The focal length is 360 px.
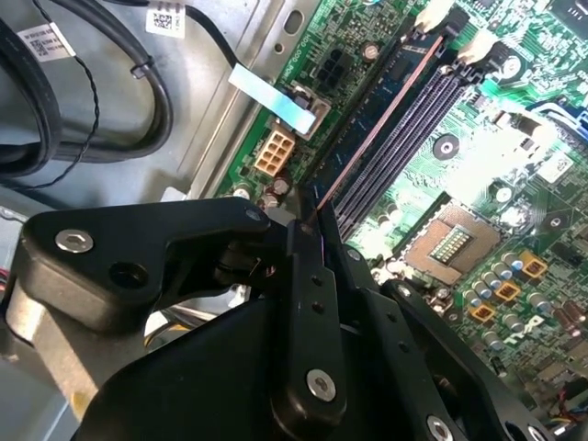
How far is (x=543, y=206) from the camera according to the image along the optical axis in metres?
0.178

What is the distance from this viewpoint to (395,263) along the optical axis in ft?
0.631

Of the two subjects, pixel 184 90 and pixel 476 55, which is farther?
pixel 184 90

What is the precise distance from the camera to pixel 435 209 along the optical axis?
0.179 metres

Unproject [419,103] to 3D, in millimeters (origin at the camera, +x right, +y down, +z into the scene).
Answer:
(52, -48, 148)

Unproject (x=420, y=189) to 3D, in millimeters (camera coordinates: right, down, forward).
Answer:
(61, -14, 173)

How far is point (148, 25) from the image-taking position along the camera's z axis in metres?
0.133

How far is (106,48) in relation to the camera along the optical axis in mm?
155

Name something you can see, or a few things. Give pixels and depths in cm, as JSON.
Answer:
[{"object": "ram", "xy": [386, 110], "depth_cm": 13.1}, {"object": "white latches", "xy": [434, 15], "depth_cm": 12.5}]

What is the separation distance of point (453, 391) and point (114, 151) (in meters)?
0.165

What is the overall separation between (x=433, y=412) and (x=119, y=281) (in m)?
0.064

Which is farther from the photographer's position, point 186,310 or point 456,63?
point 186,310

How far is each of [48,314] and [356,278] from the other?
0.253ft

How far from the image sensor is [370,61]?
140mm

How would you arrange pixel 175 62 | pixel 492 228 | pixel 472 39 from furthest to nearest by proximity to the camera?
1. pixel 492 228
2. pixel 175 62
3. pixel 472 39

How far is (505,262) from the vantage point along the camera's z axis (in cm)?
19.3

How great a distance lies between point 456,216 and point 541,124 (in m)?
0.053

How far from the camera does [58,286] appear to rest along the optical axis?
63 millimetres
